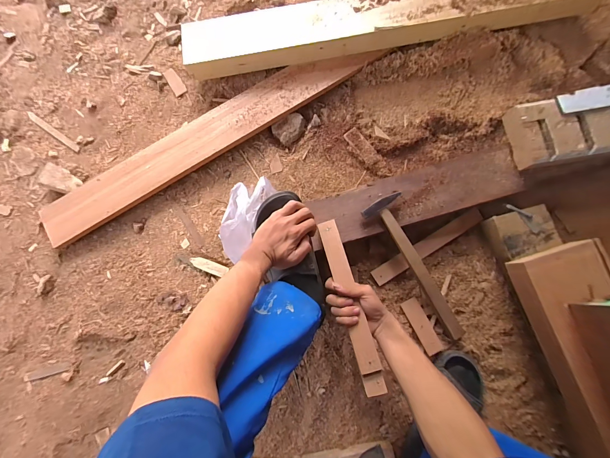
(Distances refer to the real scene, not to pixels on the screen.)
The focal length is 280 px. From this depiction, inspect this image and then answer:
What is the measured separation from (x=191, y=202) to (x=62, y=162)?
0.37 metres

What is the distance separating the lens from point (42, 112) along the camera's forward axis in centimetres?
78.8

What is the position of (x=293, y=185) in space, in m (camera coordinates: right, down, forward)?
(-0.027, -0.109, 0.707)

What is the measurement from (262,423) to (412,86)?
0.82m

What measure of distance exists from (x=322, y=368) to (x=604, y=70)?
1020 mm

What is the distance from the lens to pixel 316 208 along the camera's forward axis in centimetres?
62.6

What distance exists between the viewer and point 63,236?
0.68 m

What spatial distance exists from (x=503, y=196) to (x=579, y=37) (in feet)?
1.81

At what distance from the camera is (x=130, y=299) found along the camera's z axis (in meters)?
0.67

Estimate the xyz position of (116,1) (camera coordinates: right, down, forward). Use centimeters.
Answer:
(-57.6, -69.3, 86.9)

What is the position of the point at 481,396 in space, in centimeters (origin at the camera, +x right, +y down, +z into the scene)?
(36.8, 34.7, 59.0)

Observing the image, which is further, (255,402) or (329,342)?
(329,342)

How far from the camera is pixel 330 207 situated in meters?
0.62

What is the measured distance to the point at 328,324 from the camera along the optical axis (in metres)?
0.65

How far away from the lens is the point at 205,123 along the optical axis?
2.351ft

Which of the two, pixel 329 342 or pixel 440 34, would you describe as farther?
pixel 440 34

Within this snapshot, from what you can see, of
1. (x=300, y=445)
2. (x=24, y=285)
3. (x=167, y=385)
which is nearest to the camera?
(x=167, y=385)

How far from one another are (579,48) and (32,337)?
5.051 ft

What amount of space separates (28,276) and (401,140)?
3.178ft

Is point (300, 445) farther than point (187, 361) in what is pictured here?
Yes

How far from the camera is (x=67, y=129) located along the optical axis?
77.5 centimetres

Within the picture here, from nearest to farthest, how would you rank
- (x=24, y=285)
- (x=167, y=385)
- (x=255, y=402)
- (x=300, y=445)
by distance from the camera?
(x=167, y=385)
(x=255, y=402)
(x=300, y=445)
(x=24, y=285)

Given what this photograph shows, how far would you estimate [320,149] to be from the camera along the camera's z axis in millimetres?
732
